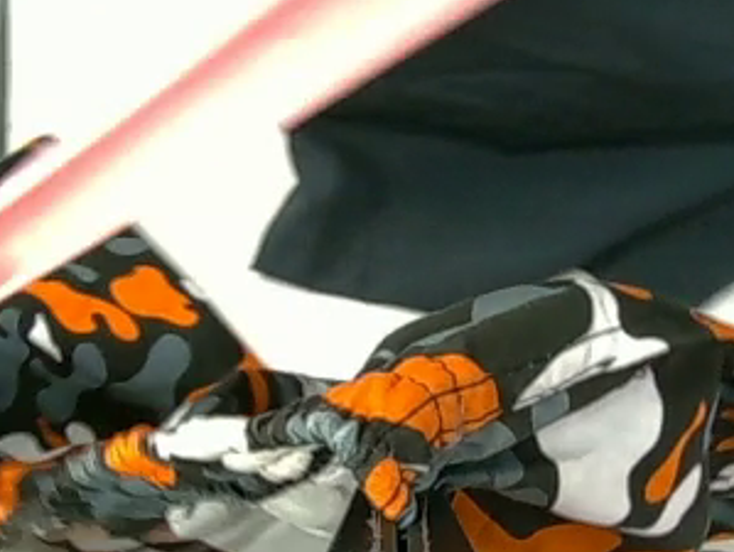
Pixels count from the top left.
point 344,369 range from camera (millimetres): 464
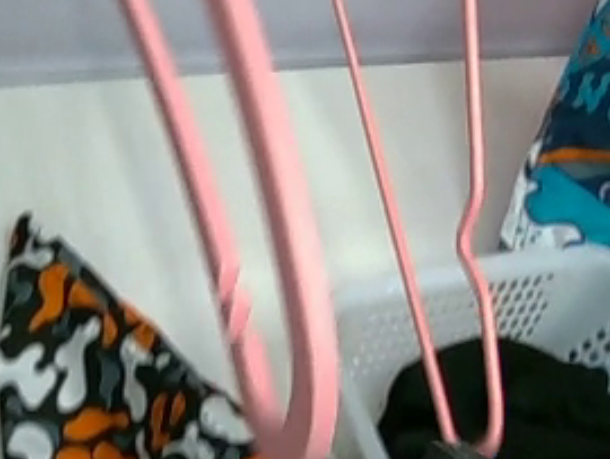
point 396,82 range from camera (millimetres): 885
